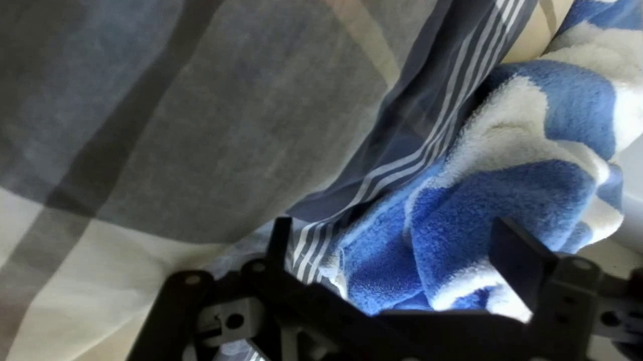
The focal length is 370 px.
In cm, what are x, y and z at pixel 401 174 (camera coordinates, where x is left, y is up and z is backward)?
(-4.1, 0.5, -19.4)

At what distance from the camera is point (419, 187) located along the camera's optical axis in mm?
220

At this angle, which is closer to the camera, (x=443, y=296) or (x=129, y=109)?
(x=129, y=109)

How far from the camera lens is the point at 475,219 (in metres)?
0.20

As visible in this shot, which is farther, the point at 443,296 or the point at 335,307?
the point at 443,296

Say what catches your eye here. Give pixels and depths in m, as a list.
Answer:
- towel [461,215]: 0.201 m

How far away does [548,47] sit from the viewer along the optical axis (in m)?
0.32

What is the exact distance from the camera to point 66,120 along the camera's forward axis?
0.07 metres

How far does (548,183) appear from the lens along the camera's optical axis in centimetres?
19.5

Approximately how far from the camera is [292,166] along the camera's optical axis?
0.12 metres

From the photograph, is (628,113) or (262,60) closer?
(262,60)

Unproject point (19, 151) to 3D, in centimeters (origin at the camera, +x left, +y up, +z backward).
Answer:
(5.6, 0.6, -6.7)

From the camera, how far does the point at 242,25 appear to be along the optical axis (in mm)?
84

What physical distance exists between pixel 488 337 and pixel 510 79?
17.7 cm

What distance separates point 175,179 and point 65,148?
2.5 centimetres

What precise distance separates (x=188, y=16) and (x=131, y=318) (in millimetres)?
88

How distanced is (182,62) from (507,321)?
9.9 cm

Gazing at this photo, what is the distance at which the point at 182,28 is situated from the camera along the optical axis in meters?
0.08
